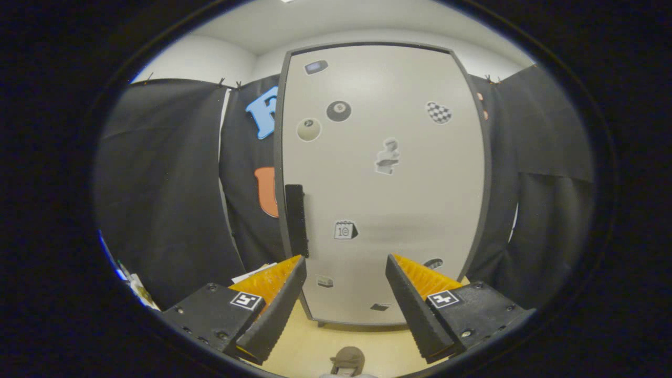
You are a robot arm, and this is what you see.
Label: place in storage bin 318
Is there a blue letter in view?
Yes, a blue letter is visible to the left of the board.
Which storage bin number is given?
Bin 318
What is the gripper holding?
The gripper isn't holding anything; its jaws are open and empty.
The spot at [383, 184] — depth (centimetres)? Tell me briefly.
Maybe 27.4 cm.
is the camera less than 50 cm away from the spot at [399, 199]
yes
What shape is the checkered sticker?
The checkered sticker is roughly oval.
